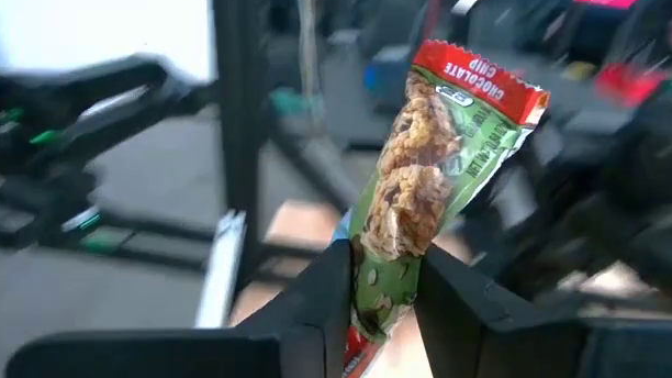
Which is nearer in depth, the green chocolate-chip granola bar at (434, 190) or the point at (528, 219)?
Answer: The nearer one is the green chocolate-chip granola bar at (434, 190).
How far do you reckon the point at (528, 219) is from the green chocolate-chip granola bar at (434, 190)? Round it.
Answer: roughly 15 inches
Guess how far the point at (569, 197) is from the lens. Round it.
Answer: Estimated at 13 inches.
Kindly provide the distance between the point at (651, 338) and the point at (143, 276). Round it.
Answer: Somewhere around 20 inches.
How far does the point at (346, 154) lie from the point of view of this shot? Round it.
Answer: About 30 inches from the camera.
